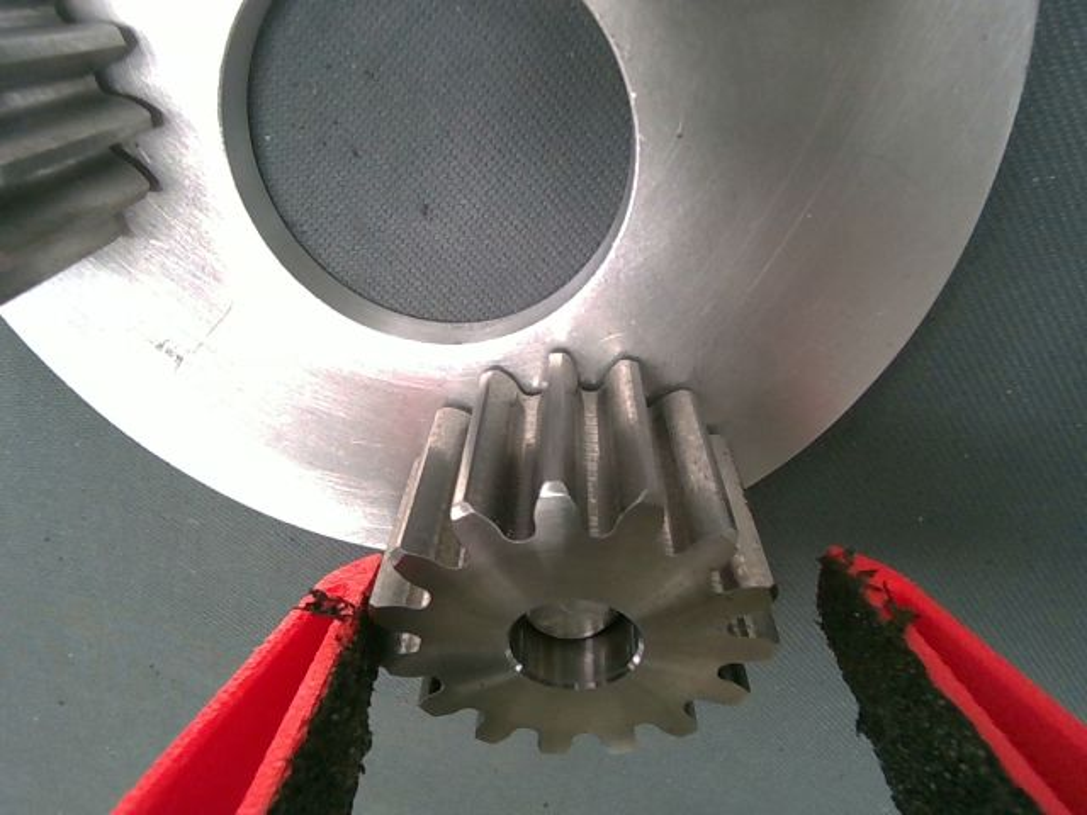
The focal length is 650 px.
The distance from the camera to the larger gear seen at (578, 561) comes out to 7 cm.
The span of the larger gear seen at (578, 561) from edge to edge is 5 cm.
